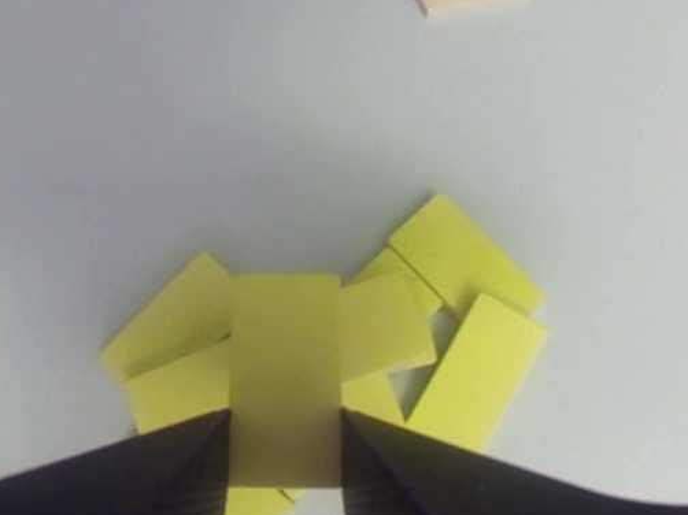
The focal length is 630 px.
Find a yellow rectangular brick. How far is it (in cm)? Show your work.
Pixel: (180, 325)
Opposite edges: (122, 383), (229, 276)
Span in the image = sqrt((229 - 122)**2 + (383 - 276)**2) = 151 px
Physical span ~ 4.1 cm
Depth = focal length * physical span / span in the image = 630 * 4.1 / 151 = 17.1 cm
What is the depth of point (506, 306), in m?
0.160
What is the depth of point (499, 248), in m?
0.170
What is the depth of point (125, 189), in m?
0.182
